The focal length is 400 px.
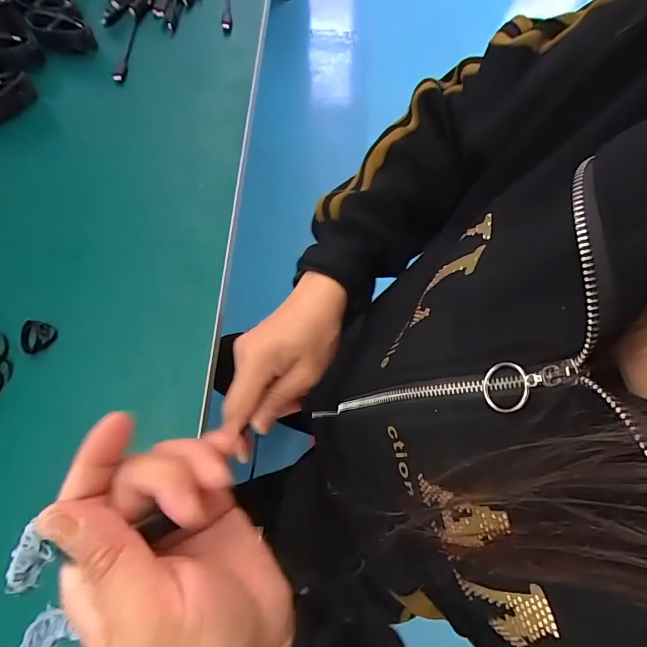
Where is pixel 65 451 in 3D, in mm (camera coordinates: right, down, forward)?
(-411, 204, 633)

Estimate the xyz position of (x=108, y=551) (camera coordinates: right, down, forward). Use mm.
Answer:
(-78, 83, 144)

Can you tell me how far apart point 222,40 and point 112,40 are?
127mm

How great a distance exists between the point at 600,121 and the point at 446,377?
13.4 centimetres

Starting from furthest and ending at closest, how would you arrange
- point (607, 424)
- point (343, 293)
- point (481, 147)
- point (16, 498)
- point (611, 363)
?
point (16, 498) → point (343, 293) → point (481, 147) → point (611, 363) → point (607, 424)

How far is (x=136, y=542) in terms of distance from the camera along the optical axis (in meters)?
0.15

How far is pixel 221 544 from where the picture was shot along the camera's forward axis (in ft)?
0.59

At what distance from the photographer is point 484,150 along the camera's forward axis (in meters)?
0.26

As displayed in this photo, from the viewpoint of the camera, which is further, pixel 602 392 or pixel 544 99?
pixel 544 99

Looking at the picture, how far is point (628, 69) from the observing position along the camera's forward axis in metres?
0.17

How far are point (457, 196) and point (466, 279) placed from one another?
0.347ft

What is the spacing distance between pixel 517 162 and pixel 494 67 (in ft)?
0.30

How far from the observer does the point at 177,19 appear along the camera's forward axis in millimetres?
485

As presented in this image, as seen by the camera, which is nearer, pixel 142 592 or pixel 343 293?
pixel 142 592

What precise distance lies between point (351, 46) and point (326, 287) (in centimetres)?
175.1

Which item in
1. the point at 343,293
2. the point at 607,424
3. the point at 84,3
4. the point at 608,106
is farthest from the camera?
the point at 84,3

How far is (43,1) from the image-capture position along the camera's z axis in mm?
471

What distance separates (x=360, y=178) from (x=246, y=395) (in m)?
0.20

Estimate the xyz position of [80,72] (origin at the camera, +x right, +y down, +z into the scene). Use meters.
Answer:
(-0.281, -0.291, 0.458)

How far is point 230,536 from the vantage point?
0.619 feet

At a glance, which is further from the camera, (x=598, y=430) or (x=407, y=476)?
(x=407, y=476)

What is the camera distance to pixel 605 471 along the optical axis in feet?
0.40

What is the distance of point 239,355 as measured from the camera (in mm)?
279
